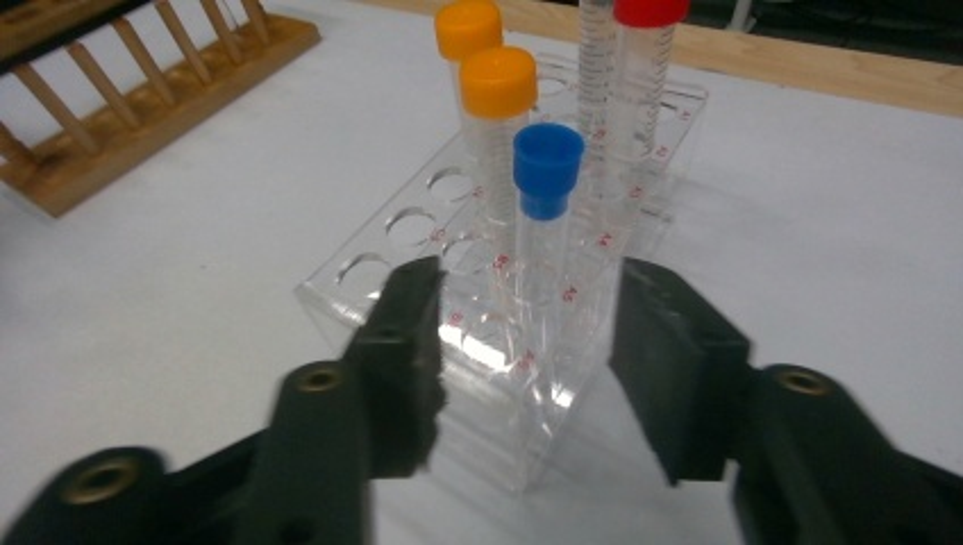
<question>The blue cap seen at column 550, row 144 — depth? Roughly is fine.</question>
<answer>11 centimetres</answer>
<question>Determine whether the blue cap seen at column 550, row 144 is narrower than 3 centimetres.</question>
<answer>Yes</answer>
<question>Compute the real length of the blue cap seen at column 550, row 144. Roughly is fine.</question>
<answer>2 centimetres</answer>
